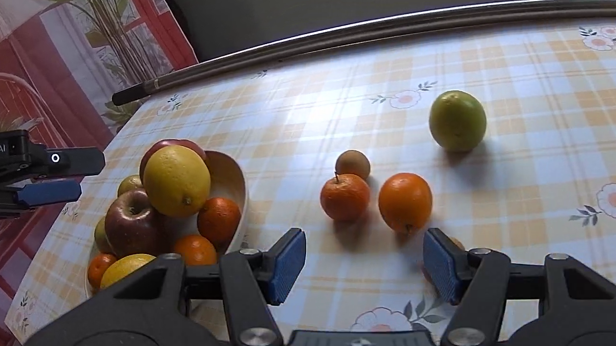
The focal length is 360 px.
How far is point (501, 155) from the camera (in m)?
0.259
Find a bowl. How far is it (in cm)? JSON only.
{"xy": [227, 178], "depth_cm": 31.2}
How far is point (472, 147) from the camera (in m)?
0.260
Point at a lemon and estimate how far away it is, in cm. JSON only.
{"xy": [177, 178], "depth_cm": 23.4}
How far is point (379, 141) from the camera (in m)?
0.314
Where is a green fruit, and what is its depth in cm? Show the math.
Pixel: (457, 114)
Opposite edges: (457, 90), (457, 151)
Span in the image = 151 − 90 = 61 px
Actual span ≈ 4.6 cm
Distance from the camera = focal length × actual span / span in the image = 360 × 4.6 / 61 = 27.1 cm
